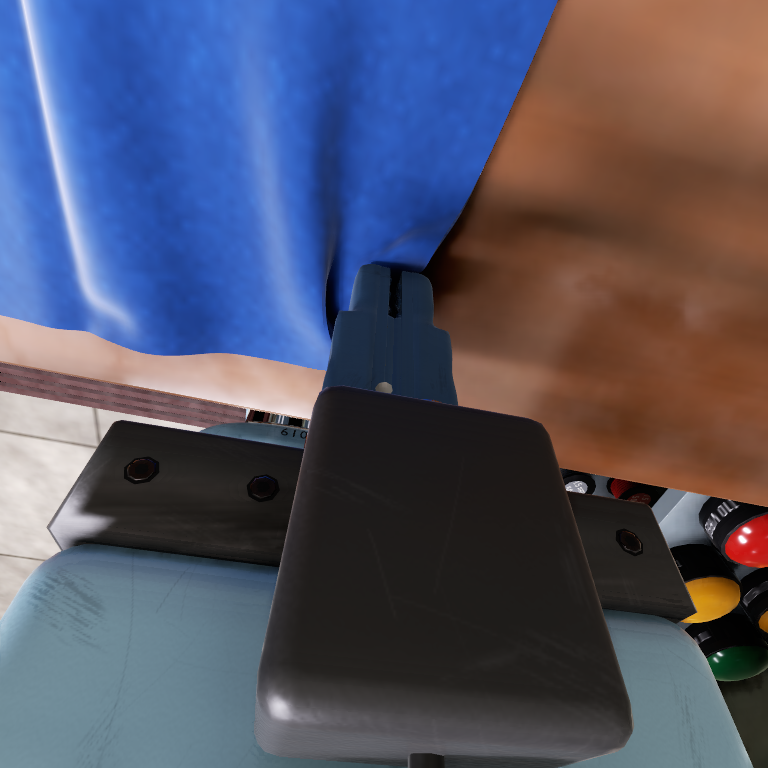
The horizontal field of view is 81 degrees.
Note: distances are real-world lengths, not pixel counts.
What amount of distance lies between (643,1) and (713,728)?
154 mm

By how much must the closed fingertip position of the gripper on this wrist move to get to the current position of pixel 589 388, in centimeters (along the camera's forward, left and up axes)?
(2.4, -8.1, -3.0)

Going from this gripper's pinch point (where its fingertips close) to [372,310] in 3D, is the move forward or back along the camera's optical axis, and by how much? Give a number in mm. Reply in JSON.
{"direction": "back", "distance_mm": 31}

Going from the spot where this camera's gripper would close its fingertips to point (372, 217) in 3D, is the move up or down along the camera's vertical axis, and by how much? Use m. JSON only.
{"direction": "up", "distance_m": 0.025}

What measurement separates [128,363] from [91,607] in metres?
0.142

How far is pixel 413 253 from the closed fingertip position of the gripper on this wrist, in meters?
0.021

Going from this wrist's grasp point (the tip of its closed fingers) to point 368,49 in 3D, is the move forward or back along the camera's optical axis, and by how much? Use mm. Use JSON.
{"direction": "back", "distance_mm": 38}

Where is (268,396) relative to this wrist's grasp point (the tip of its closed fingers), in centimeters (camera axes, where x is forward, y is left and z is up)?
(2.6, 4.8, -3.3)

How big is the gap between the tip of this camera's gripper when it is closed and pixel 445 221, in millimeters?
33

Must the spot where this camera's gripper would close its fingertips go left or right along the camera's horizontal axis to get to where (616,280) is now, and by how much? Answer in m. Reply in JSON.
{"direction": "right", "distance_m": 0.079}

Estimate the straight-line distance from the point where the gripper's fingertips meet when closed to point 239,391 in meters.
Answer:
0.072

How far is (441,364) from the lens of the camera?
115 millimetres

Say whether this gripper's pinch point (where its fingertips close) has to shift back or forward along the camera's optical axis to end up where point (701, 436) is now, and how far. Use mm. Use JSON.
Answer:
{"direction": "forward", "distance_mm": 38}

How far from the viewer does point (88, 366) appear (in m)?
0.174

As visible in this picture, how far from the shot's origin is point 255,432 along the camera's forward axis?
616 mm

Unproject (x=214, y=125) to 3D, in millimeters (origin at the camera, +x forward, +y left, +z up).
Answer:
(128, 49, 74)

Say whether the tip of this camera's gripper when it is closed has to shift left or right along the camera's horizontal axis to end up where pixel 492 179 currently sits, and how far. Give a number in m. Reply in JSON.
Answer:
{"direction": "right", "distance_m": 0.032}

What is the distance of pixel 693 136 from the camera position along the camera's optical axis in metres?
0.131

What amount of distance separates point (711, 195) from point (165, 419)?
1299 mm

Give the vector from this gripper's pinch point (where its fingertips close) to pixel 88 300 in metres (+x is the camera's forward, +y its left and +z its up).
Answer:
(0.000, 0.104, 0.001)
